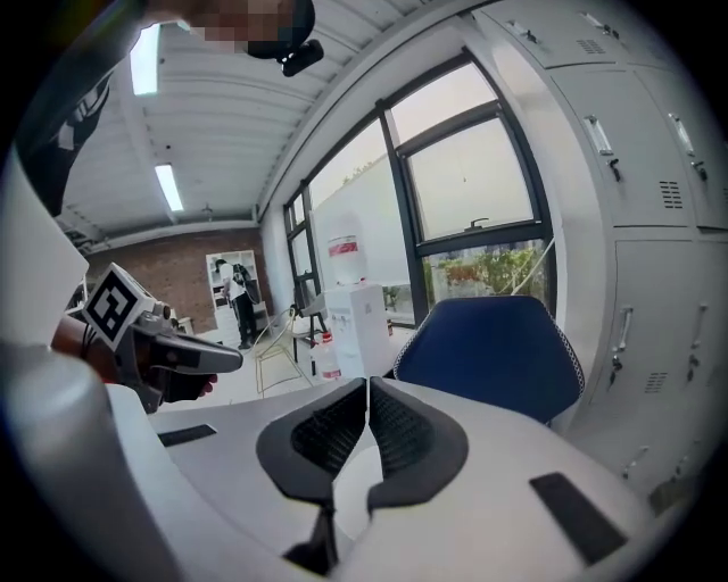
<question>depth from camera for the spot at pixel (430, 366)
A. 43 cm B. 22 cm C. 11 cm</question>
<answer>A</answer>
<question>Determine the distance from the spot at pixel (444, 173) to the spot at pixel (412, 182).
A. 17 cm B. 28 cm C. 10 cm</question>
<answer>B</answer>
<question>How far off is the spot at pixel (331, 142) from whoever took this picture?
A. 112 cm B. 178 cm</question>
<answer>B</answer>
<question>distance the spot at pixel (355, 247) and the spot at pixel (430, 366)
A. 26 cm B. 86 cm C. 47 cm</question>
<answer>B</answer>
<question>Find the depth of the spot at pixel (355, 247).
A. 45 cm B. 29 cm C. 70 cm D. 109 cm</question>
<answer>D</answer>
